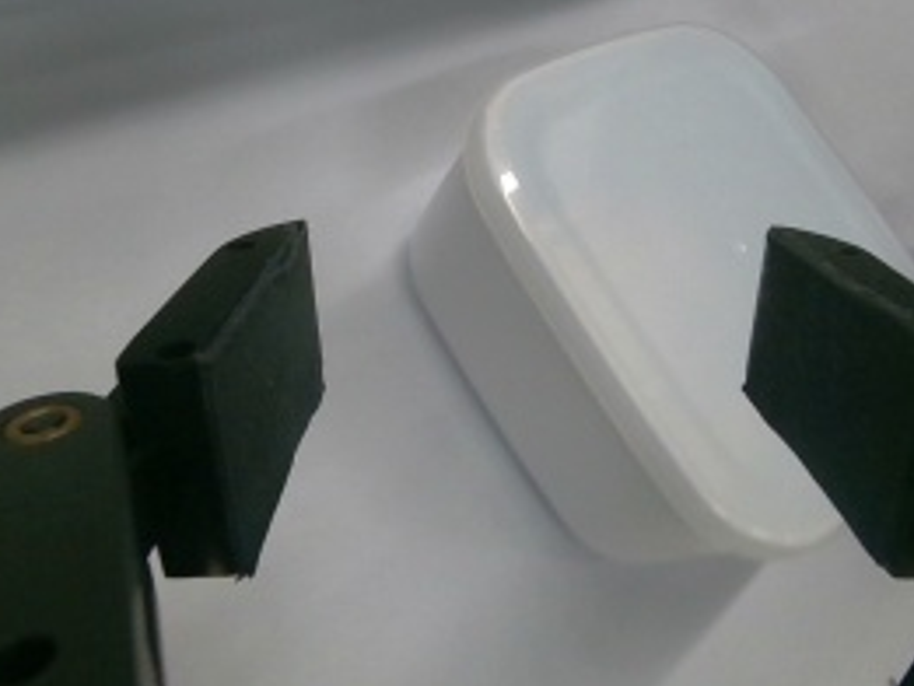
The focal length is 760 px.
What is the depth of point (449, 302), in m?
0.195
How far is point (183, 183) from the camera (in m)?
0.198
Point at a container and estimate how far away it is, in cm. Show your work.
Location: (642, 152)
Opposite edges: (526, 75), (830, 532)
Apparent size = √((830 - 526)² + (532 - 75)²) = 549 px
Actual size ≈ 11.8 cm
Depth = focal length × actual size / apparent size = 760 × 11.8 / 549 = 16.3 cm
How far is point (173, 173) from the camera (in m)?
0.197
